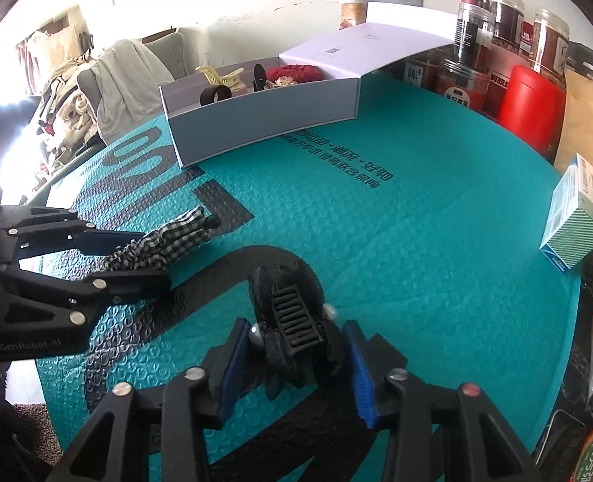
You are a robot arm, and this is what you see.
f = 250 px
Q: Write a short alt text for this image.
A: Two robot grippers hold small accessories above a teal mat with an open box on it.
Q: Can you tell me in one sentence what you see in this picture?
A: Your gripper is holding a black hair clip over a teal table covering, while another gripper at the left holds a piece of fabric near an open box of small accessories, with jars and a red container in the background.
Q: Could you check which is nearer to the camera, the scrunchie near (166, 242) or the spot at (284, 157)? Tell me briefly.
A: It looks like the scrunchie near (166, 242) is nearer.
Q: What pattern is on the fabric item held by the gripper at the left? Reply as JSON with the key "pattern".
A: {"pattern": "checkered"}
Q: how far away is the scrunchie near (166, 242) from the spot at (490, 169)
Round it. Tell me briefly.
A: Straight line: 32 centimeters.
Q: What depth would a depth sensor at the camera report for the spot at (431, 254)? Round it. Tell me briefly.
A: 15 centimeters or so.
